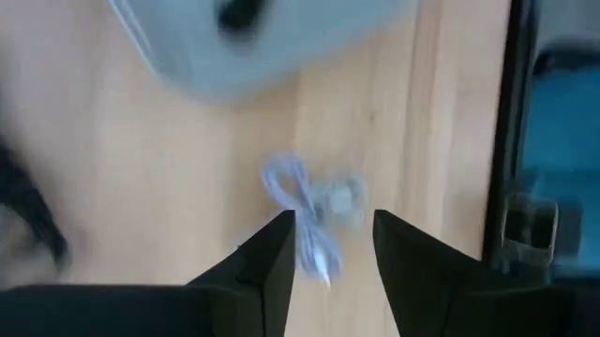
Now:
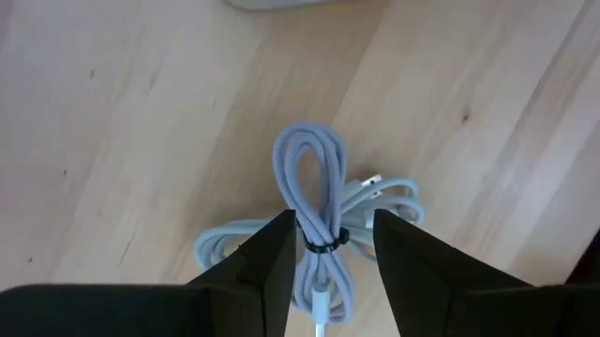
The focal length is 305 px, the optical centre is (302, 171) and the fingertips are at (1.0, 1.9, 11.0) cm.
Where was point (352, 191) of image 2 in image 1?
[314, 185]
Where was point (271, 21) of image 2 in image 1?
[235, 105]
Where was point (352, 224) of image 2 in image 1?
[321, 199]
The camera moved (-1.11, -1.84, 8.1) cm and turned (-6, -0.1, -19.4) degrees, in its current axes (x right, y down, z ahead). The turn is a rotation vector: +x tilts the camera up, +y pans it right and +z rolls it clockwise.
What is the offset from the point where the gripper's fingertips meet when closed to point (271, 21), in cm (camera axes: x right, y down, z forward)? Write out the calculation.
In image 1: (235, 105)
Lens distortion: small
Corrected for the turn = (235, 105) rotated by (6, 0.1, 19.4) degrees = (265, 52)
Disparity in y = 52 - 21 = 31 px
Pixels from centre = 52 - 171 = -119 px
Depth = (focal length · move down - pixels from centre · move ahead) / disparity = (305 · (-1.84) - (-119) · 8.1) / 31 = (-561.2 - (-963.9)) / 31 = 402.7 / 31 = 13.0 cm
Right of the camera = (x - centre x) · depth / focal length = (271 - 302) · 13.0 / 305 = -1.3 cm
Down from the camera = (y - centre y) · depth / focal length = (21 - 171) · 13.0 / 305 = -6.4 cm
From the fingertips = (right, down, depth) - fingertips = (-1.3, -6.4, 13.0) - (1.0, 1.9, 11.0) = (-2.3, -8.3, 2.0) cm
Would closing now pinch that exact spot? no
